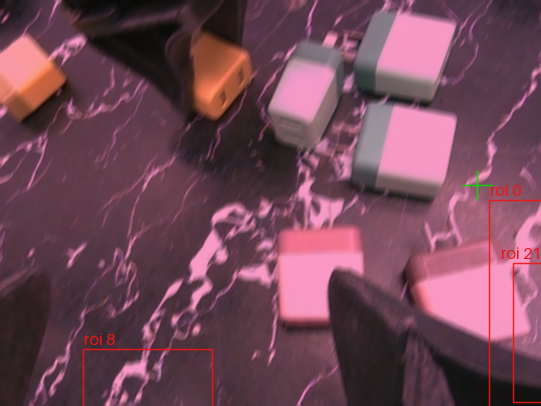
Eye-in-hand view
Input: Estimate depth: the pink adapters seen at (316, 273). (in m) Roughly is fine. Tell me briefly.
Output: The camera is 0.24 m from the pink adapters seen at (316, 273).
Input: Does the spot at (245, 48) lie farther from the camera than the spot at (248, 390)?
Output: Yes
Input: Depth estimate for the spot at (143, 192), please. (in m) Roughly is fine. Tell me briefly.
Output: 0.30 m.
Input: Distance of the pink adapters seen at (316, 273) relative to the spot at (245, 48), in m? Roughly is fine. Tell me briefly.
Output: Looks like 0.17 m.
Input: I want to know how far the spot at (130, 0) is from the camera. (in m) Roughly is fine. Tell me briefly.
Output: It's 0.23 m away.
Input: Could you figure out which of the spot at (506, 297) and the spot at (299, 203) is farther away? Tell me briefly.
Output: The spot at (299, 203) is the farther one.
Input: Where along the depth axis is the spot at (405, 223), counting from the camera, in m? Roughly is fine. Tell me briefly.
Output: 0.27 m.
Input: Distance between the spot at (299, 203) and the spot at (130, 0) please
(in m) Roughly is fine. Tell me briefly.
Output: approx 0.14 m
